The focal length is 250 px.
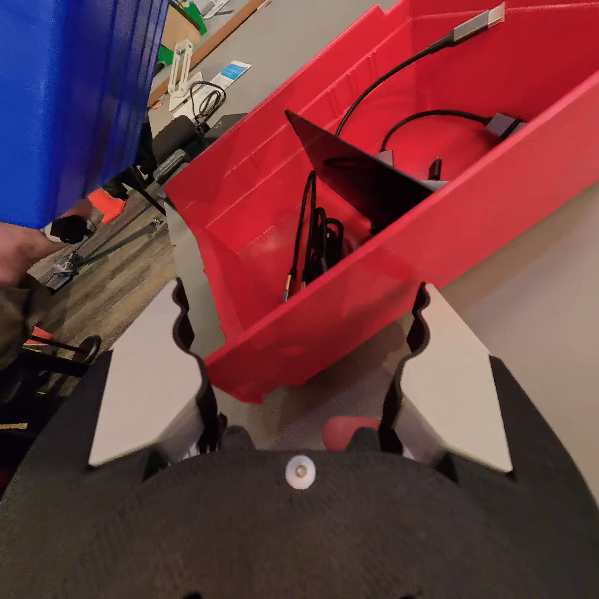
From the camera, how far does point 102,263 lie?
239.1cm

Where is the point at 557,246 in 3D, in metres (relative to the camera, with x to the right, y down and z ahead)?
(0.165, -0.034, 0.161)

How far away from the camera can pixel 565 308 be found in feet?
0.473

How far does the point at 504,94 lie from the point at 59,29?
10.77 inches

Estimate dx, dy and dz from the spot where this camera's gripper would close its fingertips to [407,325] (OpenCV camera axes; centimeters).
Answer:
(7.7, 3.3, 2.7)

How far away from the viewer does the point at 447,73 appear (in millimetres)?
225

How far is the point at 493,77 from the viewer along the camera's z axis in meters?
0.197

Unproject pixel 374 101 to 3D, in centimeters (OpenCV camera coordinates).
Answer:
(7.5, -19.8, 25.2)

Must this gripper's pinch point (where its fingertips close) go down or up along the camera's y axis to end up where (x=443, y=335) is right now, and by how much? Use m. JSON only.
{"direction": "down", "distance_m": 0.028}

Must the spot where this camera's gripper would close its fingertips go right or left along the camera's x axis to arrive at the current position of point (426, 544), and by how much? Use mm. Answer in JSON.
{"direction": "right", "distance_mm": 20}

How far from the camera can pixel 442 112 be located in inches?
9.37

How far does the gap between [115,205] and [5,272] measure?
10.835 ft

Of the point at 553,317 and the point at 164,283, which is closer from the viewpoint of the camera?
the point at 553,317

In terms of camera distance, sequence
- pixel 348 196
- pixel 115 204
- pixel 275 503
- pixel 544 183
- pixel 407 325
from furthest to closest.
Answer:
1. pixel 115 204
2. pixel 348 196
3. pixel 407 325
4. pixel 544 183
5. pixel 275 503

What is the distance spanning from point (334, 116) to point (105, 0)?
0.685 feet

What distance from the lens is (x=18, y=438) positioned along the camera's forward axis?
1.137 ft

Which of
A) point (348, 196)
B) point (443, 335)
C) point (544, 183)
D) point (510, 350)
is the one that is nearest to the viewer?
point (443, 335)

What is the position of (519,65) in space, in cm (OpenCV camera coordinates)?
(15.5, -16.5, 17.7)

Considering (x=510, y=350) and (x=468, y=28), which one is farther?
(x=468, y=28)

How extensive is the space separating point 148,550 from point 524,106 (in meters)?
0.306

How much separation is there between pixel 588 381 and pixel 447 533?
5.80 inches

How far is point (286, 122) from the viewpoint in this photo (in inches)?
9.35

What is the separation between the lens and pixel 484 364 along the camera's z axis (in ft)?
0.259

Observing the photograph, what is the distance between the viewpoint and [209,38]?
1.109 m

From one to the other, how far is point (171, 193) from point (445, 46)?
25.8 centimetres

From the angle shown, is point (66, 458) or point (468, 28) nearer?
point (66, 458)

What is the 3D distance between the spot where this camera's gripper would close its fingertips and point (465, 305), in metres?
0.114
